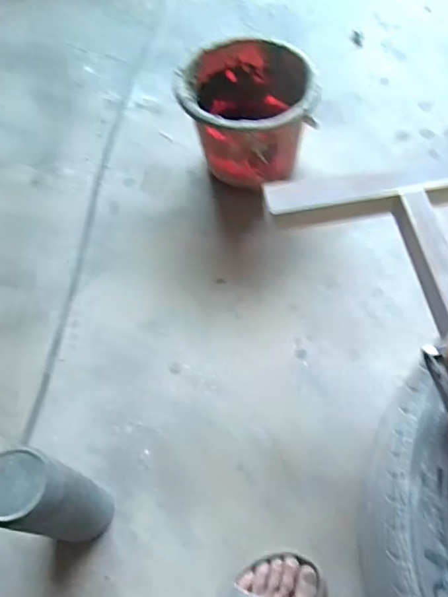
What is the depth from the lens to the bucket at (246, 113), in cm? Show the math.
Edges: (246, 37), (246, 188)
Real span across the view ≈ 25.7 cm
Apparent span = 188 − 37 = 151 px
Focal length ≈ 510 px
Depth = focal length × real span ÷ apparent span = 510 × 25.7 ÷ 151 = 86.8 cm
